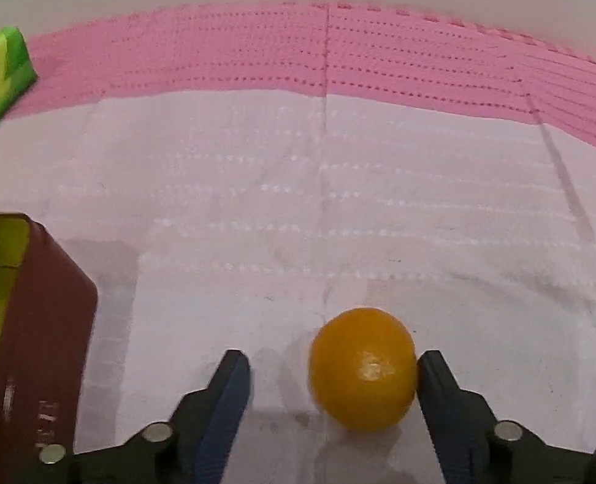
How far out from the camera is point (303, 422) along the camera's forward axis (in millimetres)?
122

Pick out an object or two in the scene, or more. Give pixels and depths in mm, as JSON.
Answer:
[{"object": "smooth round orange", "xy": [362, 369], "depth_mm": 103}]

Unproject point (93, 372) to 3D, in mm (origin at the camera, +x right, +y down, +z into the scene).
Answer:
(-84, 51, 131)

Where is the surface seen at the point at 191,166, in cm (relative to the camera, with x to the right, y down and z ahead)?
(-5.5, -3.9, 18.9)

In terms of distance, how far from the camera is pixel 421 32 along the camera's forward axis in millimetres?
269

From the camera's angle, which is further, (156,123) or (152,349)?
(156,123)

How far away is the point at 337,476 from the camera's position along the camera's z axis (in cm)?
11.1

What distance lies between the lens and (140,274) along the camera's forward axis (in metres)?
0.155

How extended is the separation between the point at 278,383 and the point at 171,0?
351mm

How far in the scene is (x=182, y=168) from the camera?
18.7 centimetres

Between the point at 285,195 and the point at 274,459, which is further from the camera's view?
the point at 285,195

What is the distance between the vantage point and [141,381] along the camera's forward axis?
0.425ft

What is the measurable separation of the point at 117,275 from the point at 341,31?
239 millimetres

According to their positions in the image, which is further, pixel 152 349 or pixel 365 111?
pixel 365 111

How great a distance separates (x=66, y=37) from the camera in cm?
30.4

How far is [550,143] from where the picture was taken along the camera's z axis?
0.196m

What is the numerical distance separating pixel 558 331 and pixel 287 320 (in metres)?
0.119

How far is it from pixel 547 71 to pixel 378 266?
0.846 feet
